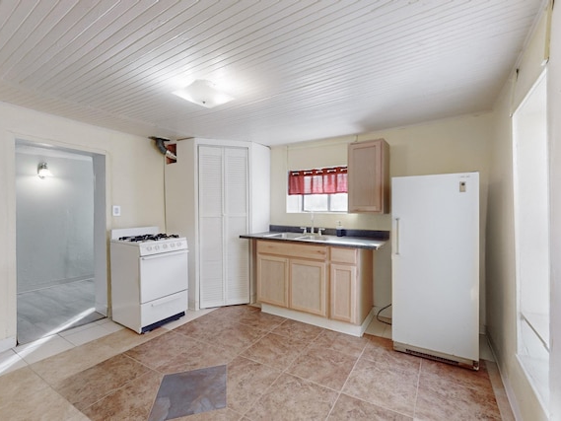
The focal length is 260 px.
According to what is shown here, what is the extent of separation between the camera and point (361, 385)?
202cm

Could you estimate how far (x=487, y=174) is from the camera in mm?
2764

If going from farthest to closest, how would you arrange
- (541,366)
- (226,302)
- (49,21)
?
(226,302) > (541,366) > (49,21)

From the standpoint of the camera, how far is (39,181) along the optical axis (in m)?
4.27

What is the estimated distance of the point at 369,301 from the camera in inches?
125

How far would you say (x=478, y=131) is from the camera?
2.78 metres

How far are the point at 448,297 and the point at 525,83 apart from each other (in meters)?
1.66

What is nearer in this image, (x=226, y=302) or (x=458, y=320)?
(x=458, y=320)

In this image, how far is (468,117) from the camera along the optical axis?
281cm

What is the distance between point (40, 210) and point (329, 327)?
5.00 m

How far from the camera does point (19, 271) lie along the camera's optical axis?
402 centimetres

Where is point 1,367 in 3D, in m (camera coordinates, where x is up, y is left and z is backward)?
(-1.34, 2.38, -2.13)

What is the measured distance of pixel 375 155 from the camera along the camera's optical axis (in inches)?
116

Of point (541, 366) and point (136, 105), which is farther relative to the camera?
point (136, 105)

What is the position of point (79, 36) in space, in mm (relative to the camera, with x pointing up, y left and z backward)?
(995, 1155, -1450)

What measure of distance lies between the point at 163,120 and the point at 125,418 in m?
2.67

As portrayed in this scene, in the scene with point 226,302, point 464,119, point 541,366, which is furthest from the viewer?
point 226,302

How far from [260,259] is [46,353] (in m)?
2.30

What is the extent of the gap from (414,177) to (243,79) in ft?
5.67

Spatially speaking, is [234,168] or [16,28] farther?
[234,168]

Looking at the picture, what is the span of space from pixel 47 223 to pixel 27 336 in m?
2.46

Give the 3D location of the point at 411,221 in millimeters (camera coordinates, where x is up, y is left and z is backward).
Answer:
(-100, -1204, -2447)

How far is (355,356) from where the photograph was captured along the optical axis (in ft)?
7.96
